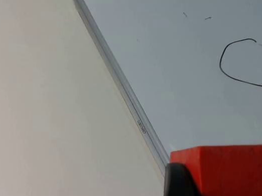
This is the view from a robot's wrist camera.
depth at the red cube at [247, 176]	3.8 inches
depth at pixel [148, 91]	18.1 inches
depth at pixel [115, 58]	19.4 inches
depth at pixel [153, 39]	20.0 inches
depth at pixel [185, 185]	3.6 inches
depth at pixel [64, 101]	18.0 inches
